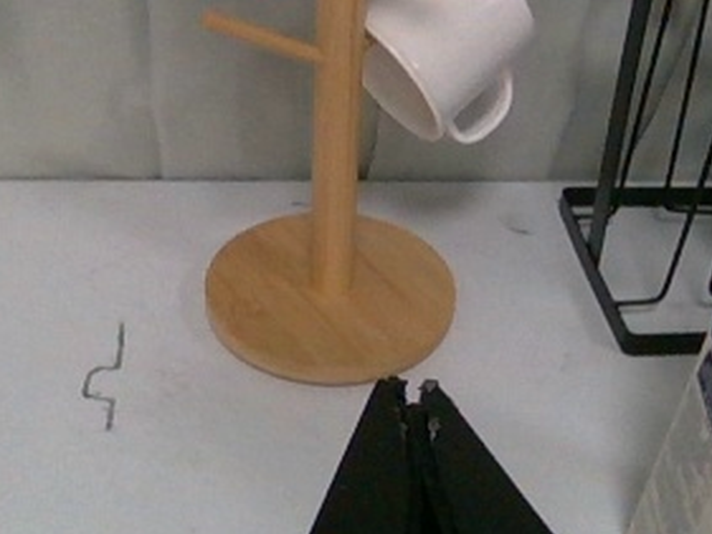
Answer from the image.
Query: Report the depth value at pixel (160,474). Measure in centimetres.
Result: 42.9
Query: am i right that pixel (584,84) is further from camera than pixel (386,62)
Result: yes
Query: is the camera less than 30cm away from pixel (533,155)
Result: no
Query: Is the gap between the camera and pixel (206,469) smaller than 20cm?
Result: no
Query: Give me the direct distance from pixel (533,155) to pixel (584,84). Measure in centimetres.
Result: 5.7
Query: which of pixel (558,492) and pixel (556,229) does the camera see from farther away
Result: pixel (556,229)
Query: Please give distance of pixel (386,62) from pixel (206,469). Measure in centimetres.
Result: 19.3
